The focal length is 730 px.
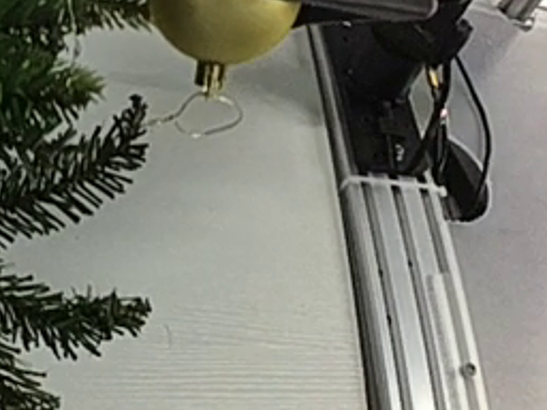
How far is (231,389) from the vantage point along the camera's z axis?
0.484m

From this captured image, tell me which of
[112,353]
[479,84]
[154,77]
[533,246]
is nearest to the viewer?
[112,353]

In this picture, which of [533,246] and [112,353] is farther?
[533,246]

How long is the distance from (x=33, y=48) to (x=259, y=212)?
372 mm

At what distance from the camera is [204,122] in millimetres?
601

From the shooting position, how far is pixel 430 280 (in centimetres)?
58.3

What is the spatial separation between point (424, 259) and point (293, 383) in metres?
0.160

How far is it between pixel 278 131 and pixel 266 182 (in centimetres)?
5.7

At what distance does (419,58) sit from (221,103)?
173 mm

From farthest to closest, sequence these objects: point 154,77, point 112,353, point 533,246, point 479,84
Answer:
1. point 479,84
2. point 533,246
3. point 154,77
4. point 112,353

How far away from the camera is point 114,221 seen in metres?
0.520

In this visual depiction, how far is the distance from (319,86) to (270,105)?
6.2cm

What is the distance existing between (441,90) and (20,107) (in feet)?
1.615

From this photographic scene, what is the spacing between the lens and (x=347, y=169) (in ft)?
2.035

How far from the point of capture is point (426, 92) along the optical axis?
0.707 meters

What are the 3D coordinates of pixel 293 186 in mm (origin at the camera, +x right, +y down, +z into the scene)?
(17, -15, 598)

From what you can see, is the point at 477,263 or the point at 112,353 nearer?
the point at 112,353

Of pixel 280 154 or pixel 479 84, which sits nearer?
pixel 280 154

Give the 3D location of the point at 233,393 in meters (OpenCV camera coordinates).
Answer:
(-0.024, 0.128, 0.484)

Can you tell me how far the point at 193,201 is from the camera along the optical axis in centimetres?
55.6

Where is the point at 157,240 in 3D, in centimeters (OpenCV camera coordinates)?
(-8.4, 2.6, 52.5)

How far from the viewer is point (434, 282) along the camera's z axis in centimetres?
58.3

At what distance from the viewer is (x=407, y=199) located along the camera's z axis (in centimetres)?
62.0
